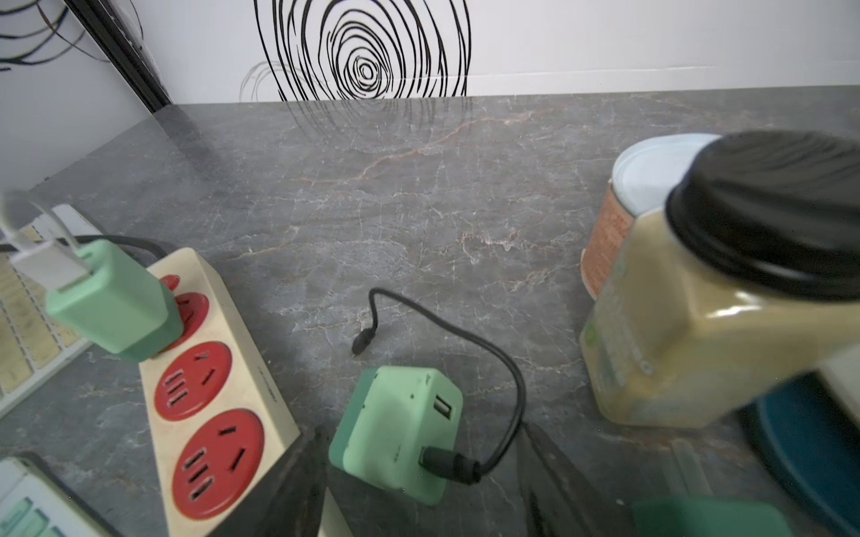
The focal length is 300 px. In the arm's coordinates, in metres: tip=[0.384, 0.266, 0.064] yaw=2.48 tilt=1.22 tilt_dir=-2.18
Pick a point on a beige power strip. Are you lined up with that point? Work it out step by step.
Beige power strip: pixel (219, 442)
Spot straight below the gripper: (428, 452)
Error right in the image ≈ -0.089 m
Error up in the image ≈ 0.007 m
Image right, in the arm's axes = (cos(yaw), sin(yaw)) = (cos(2.48), sin(2.48)) = (-0.789, 0.614)
Image up, in the arm's axes = (-sin(yaw), cos(yaw)) = (-0.614, -0.789)
Move = error right × image right + error up × image up = -0.089 × (-0.789, 0.614) + 0.007 × (-0.614, -0.789) = (0.066, -0.060) m
Goal = tip + move = (0.384, 0.266) + (0.066, -0.060) = (0.450, 0.206) m
Distance to move = √(0.066² + (-0.060)²) = 0.089 m
Lined up (within 0.02 m)? 0.089 ≥ 0.02, so no
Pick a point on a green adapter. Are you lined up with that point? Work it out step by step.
Green adapter: pixel (401, 416)
Spot straight below the gripper: (428, 452)
Error right in the image ≈ -0.010 m
Error up in the image ≈ 0.011 m
Image right, in the arm's axes = (cos(yaw), sin(yaw)) = (cos(2.48), sin(2.48)) = (-0.789, 0.614)
Image up, in the arm's axes = (-sin(yaw), cos(yaw)) = (-0.614, -0.789)
Move = error right × image right + error up × image up = -0.010 × (-0.789, 0.614) + 0.011 × (-0.614, -0.789) = (0.001, -0.015) m
Goal = tip + move = (0.384, 0.266) + (0.001, -0.015) = (0.385, 0.251) m
Distance to move = √(0.001² + (-0.015)²) = 0.015 m
Lined up (within 0.02 m)? 0.015 < 0.02, so yes
